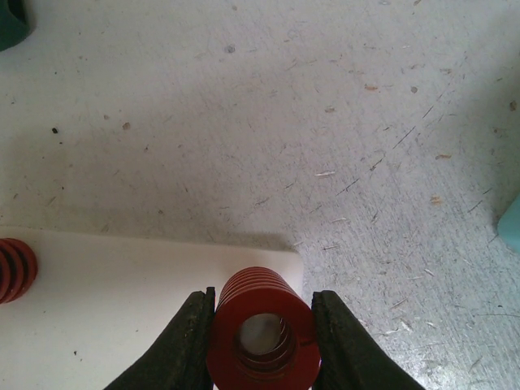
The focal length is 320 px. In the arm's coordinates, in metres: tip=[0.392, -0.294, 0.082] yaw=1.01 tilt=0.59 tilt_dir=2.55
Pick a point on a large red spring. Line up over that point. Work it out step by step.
Large red spring: pixel (19, 266)
Going straight down, the gripper lands at: (267, 310)
Error right in the image ≈ -0.108 m
Error up in the image ≈ 0.011 m
Image right, in the arm's axes = (cos(yaw), sin(yaw)) = (cos(1.01), sin(1.01)) = (0.532, 0.847)
Image up, in the arm's axes = (-sin(yaw), cos(yaw)) = (-0.847, 0.532)
Move = error right × image right + error up × image up = -0.108 × (0.532, 0.847) + 0.011 × (-0.847, 0.532) = (-0.067, -0.086) m
New position = tip + move = (0.392, -0.294) + (-0.067, -0.086) = (0.325, -0.380) m
Distance to move = √((-0.067)² + (-0.086)²) = 0.109 m
Lined up before moving (within 0.02 m)? 0.109 ≥ 0.02, so no
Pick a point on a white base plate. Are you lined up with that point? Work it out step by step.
White base plate: pixel (103, 296)
Going straight down, the gripper lands at: (267, 310)
Error right in the image ≈ -0.078 m
Error up in the image ≈ -0.004 m
Image right, in the arm's axes = (cos(yaw), sin(yaw)) = (cos(1.01), sin(1.01)) = (0.532, 0.847)
Image up, in the arm's axes = (-sin(yaw), cos(yaw)) = (-0.847, 0.532)
Move = error right × image right + error up × image up = -0.078 × (0.532, 0.847) + (-0.004) × (-0.847, 0.532) = (-0.038, -0.068) m
New position = tip + move = (0.392, -0.294) + (-0.038, -0.068) = (0.354, -0.362) m
Distance to move = √((-0.038)² + (-0.068)²) = 0.078 m
Lined up (within 0.02 m)? 0.078 ≥ 0.02, so no
